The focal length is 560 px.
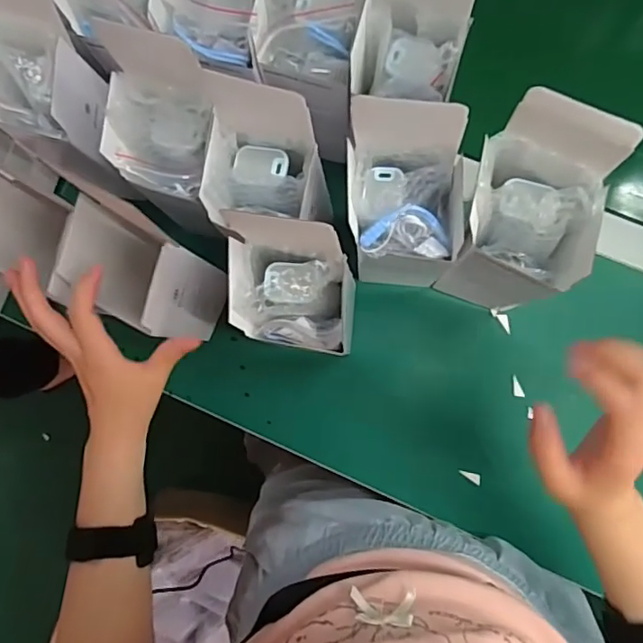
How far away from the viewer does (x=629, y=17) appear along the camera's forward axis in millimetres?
678

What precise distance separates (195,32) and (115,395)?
27.5 centimetres

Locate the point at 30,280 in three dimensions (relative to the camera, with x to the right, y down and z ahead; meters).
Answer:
(-0.204, -0.029, 0.388)

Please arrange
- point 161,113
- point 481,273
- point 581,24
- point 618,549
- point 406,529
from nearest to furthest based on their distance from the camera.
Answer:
point 618,549
point 161,113
point 406,529
point 481,273
point 581,24

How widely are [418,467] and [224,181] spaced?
359mm

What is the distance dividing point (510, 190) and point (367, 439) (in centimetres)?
30.7

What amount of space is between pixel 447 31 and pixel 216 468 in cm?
102.5

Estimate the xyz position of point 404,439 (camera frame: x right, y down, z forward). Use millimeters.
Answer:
(88, 126, 591)

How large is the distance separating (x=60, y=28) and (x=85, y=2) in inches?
1.35

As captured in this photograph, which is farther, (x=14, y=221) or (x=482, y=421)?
(x=482, y=421)

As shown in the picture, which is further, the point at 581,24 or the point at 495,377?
the point at 581,24

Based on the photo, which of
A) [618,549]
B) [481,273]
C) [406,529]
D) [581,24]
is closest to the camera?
[618,549]

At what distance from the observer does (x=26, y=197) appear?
428mm

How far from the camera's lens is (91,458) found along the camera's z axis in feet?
1.378

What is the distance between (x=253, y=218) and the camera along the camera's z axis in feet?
1.274

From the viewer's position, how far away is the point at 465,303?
558mm

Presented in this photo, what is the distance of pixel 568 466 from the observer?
1.081 ft

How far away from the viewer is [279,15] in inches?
16.07

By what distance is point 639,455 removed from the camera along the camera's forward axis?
323 mm

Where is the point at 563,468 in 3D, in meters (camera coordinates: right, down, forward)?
(0.143, 0.087, 0.330)

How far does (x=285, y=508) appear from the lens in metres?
0.540

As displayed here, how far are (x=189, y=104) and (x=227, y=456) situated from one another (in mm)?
955

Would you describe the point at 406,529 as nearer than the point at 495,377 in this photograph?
Yes
